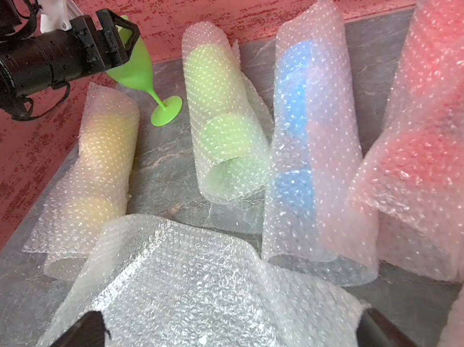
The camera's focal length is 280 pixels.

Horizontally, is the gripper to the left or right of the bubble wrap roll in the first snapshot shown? Left.
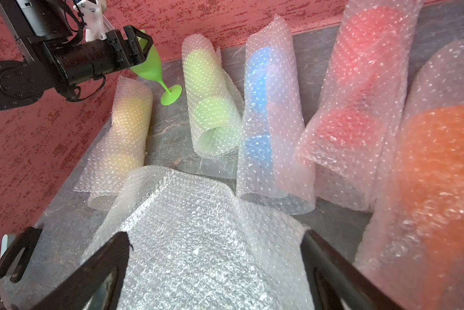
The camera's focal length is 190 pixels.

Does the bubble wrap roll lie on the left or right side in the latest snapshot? Right.
